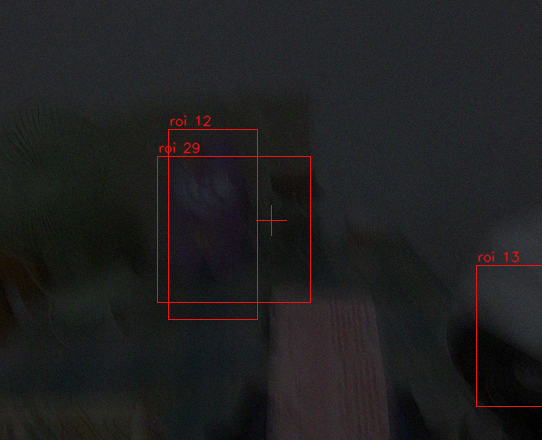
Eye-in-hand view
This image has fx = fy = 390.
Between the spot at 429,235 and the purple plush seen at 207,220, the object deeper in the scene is the spot at 429,235.
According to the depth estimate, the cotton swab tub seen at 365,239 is 0.606 m from the camera.
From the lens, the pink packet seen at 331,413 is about 0.106 m away.
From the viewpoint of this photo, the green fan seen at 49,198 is 0.461 m away.
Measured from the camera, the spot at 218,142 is 0.654 m away.
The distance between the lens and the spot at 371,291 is 0.536 m.
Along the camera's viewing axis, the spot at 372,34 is 0.617 m out.
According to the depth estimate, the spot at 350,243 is 0.624 m from the camera.
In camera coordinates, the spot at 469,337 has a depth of 0.106 m.
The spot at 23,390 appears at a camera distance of 0.392 m.
